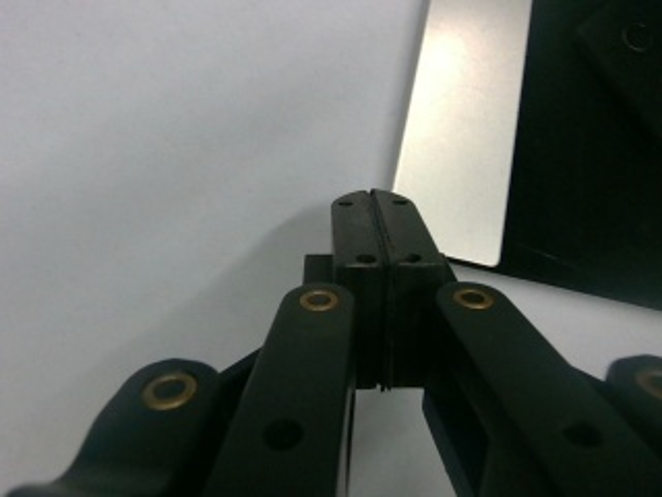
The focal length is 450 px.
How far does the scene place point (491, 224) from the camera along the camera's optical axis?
11.5 centimetres

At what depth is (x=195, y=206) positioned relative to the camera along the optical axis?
110mm

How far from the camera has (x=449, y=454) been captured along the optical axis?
0.073 metres

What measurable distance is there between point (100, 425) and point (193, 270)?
0.055 m

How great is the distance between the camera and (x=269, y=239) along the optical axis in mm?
110

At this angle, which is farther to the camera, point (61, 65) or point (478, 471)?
point (61, 65)

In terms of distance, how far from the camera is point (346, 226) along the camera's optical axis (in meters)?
0.092

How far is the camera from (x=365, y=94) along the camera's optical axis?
122 mm

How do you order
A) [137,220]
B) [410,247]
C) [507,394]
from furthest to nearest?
[137,220], [410,247], [507,394]

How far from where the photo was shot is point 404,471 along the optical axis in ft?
0.327

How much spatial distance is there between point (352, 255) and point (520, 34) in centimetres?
9.6

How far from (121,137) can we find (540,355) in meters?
0.105

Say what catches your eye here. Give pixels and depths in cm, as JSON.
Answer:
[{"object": "silver strip", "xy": [462, 125], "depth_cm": 12.1}]

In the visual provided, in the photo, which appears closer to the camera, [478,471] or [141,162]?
[478,471]

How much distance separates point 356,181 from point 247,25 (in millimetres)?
54

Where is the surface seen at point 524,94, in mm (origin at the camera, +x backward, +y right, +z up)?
(-121, 53, 42)

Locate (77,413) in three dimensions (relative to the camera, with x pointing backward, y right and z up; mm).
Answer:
(-96, -54, -35)

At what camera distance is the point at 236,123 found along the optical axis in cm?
11.7
